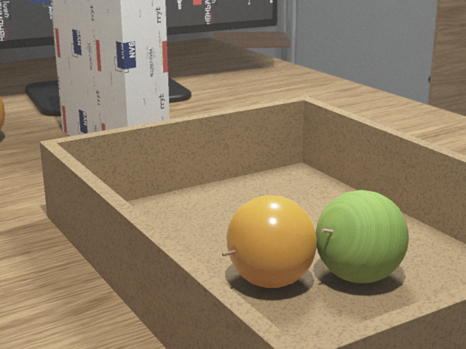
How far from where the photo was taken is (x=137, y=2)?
79.1 cm

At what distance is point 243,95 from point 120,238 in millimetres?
604

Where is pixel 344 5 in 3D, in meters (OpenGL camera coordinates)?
(0.590, 0.893, -3.977)

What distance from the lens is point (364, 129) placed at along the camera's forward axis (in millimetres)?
737

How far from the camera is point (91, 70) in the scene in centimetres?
86.0

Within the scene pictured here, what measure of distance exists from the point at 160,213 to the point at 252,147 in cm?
14.0

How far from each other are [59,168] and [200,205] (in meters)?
0.148

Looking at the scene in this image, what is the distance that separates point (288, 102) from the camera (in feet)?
2.642

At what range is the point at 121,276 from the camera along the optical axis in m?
0.560

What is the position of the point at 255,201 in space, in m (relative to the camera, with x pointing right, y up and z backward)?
(0.017, -0.020, -0.565)

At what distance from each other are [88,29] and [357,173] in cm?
33.9

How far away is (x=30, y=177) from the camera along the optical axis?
80.9 centimetres

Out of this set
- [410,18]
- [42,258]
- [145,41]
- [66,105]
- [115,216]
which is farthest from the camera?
[410,18]

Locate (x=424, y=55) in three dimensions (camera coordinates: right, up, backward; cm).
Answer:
(95.0, 59.2, -374.6)

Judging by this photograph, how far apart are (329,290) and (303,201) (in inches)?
6.80

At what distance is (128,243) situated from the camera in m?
0.534

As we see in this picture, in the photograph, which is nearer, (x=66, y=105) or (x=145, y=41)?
(x=145, y=41)

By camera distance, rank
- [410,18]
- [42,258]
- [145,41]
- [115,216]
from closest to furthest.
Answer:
[115,216] < [42,258] < [145,41] < [410,18]

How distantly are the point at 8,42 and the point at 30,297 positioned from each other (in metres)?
0.564

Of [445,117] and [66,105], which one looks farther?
[445,117]

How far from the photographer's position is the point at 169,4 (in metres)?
1.117

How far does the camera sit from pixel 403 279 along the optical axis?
59.1cm
